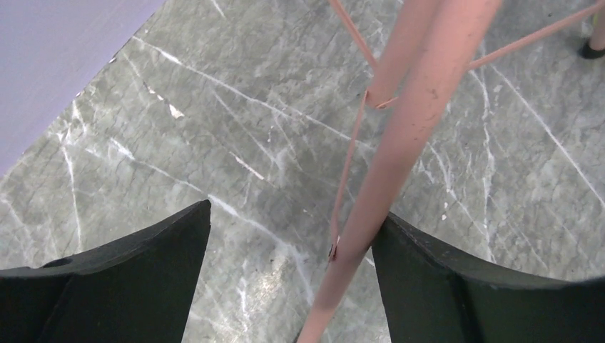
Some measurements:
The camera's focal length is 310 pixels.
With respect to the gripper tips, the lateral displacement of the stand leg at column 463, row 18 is 5 cm right.
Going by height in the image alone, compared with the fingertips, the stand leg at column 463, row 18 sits higher.
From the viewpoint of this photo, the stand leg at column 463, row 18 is 7 cm away.
